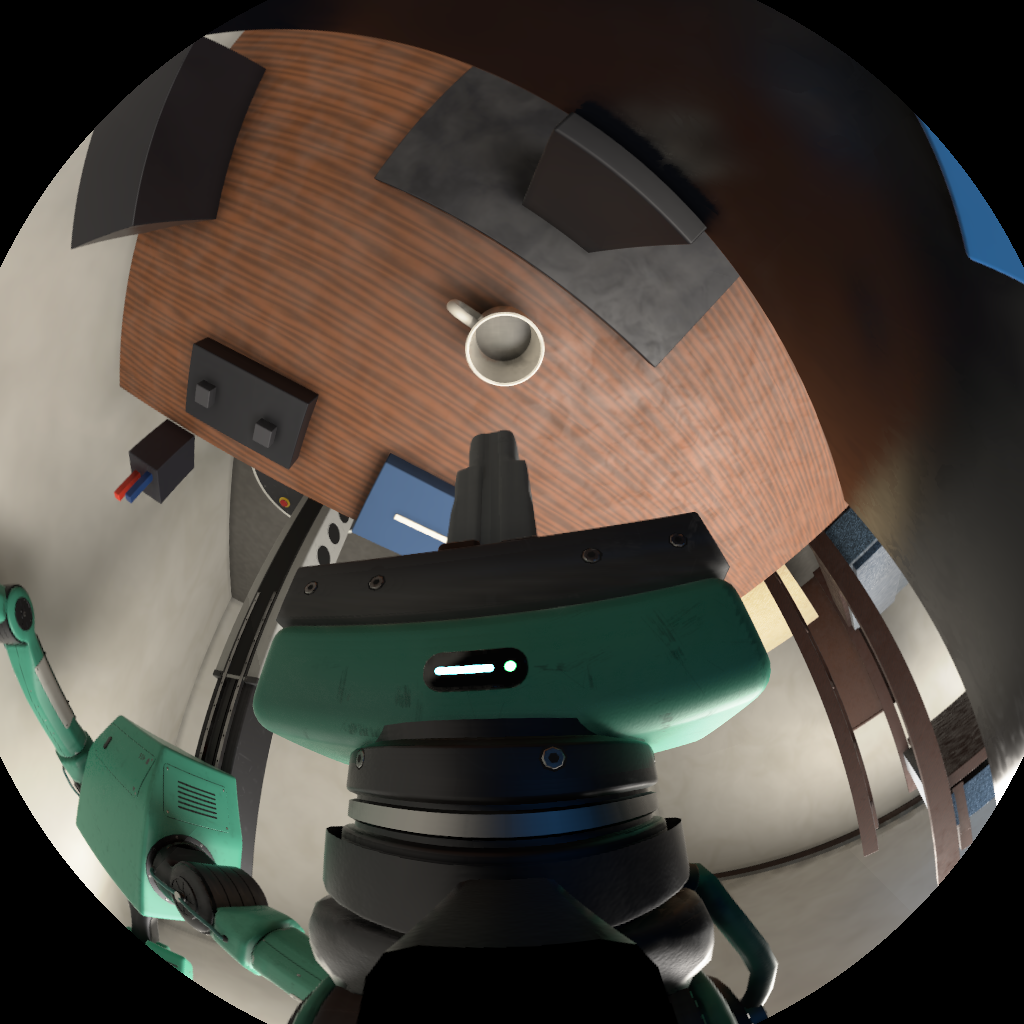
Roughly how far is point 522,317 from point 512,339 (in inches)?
3.49

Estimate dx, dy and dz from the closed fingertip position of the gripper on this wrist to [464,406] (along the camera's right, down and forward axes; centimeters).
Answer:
(-5.4, -10.7, 26.4)

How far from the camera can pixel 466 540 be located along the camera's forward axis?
97 mm

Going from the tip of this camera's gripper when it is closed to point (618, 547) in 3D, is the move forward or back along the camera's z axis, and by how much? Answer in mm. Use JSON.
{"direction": "back", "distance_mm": 89}

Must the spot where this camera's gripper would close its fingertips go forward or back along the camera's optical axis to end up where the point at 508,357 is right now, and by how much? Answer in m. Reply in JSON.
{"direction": "forward", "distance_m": 0.219}

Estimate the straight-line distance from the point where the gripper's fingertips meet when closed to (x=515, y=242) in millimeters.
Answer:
277

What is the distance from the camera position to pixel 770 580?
1.03 metres

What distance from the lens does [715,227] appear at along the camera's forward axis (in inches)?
4.12

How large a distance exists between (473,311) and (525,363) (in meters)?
0.08

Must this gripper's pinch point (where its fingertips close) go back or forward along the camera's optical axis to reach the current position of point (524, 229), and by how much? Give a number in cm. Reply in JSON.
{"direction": "forward", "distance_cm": 10.8}

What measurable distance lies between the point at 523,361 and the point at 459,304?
0.10m

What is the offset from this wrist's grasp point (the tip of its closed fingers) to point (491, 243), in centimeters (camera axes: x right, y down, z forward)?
(-1.5, -26.5, 13.3)

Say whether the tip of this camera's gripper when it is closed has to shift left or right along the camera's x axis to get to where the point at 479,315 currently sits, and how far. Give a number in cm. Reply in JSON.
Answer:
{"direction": "left", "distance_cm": 2.8}

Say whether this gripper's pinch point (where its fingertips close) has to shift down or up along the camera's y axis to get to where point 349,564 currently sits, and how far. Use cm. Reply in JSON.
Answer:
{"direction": "down", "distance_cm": 4.4}

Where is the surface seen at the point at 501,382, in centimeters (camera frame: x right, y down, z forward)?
(-1.0, -12.9, 32.5)

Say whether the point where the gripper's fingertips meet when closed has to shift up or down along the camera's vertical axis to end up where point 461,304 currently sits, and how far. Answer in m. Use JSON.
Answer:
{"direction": "up", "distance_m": 0.190}

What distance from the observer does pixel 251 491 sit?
1.36 meters

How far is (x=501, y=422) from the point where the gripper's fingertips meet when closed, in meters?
0.30

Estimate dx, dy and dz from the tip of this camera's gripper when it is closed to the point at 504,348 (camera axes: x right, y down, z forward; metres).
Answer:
(-0.001, -0.164, 0.211)

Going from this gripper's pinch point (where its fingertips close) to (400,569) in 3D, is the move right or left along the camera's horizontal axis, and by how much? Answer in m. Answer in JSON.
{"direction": "left", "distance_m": 0.019}
